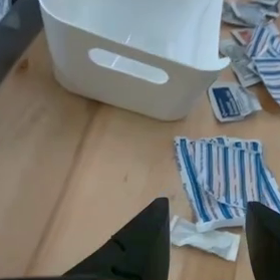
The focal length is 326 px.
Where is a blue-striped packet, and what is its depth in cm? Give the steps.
Location: (225, 180)
Endpoints: (225, 137), (239, 225)
Size in the image = √((239 − 225)² + (225 − 137)²) = 89 px
True size ≈ 8.1 cm
Distance from the camera = focal length × true size / size in the image = 326 × 8.1 / 89 = 29.7 cm
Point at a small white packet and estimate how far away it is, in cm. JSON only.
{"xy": [205, 238], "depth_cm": 25.2}
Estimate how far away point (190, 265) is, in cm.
24.3
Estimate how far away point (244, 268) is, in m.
0.256
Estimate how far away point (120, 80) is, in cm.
24.7
